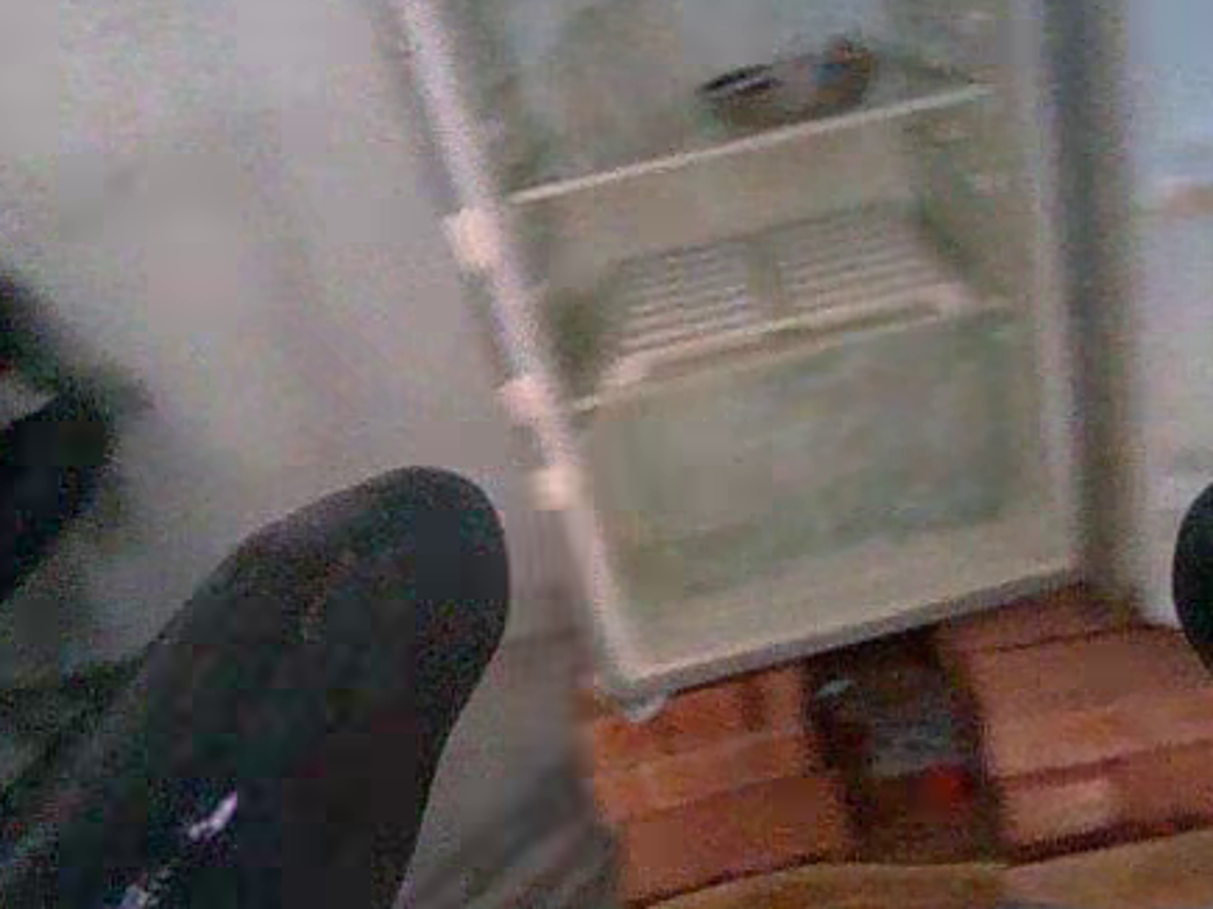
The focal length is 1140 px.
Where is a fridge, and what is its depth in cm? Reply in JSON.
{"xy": [726, 34], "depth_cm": 102.3}
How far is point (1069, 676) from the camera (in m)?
0.945
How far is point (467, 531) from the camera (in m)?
0.097
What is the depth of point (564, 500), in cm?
86.6
